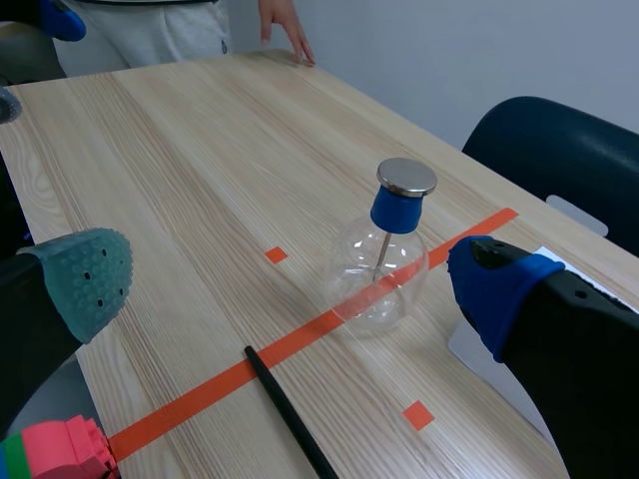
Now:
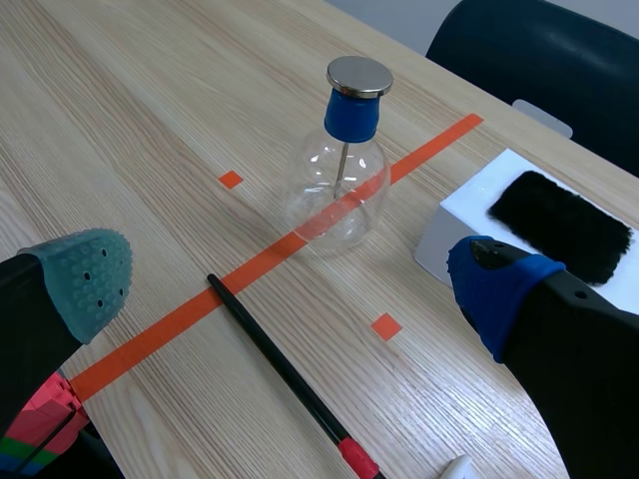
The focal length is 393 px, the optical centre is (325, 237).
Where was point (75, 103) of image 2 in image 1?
[145, 176]
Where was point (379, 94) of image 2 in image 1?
[424, 194]
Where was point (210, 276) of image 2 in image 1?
[247, 348]
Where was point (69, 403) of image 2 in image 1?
[106, 462]
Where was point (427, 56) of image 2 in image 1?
[464, 151]
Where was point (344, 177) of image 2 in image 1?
[385, 263]
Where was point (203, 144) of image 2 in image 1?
[253, 220]
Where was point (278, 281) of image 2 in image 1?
[313, 358]
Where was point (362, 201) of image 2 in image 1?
[399, 285]
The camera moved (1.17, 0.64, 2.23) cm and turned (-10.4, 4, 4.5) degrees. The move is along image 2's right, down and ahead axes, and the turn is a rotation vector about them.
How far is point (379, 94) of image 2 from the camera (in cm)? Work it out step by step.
Same point in image 1: (424, 194)
Lens distortion: small
With the camera's turn undone = (424, 194) rotated by (10.4, -4, -4.5) degrees = (392, 114)
Shift in y = 114 - 94 = 20 px
Pixels from centre = 114 - 237 = -123 px
Depth = (focal length · move down - pixels from centre · move ahead) / shift = (393 · 0.64 - (-123) · 2.23) / 20 = (251.52 - (-274.29)) / 20 = 525.81 / 20 = 26.3 cm
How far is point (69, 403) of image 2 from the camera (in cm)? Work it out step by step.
Same point in image 1: (106, 462)
Lens distortion: small
With the camera's turn undone = (106, 462) rotated by (10.4, -4, -4.5) degrees = (105, 398)
Shift in x = 105 - 69 = 36 px
Pixels from centre = 105 - 325 = -220 px
Depth = (focal length · move right - pixels from centre · move ahead) / shift = (393 · 1.17 - (-220) · 2.23) / 36 = (459.81 - (-490.6)) / 36 = 950.41 / 36 = 26.4 cm
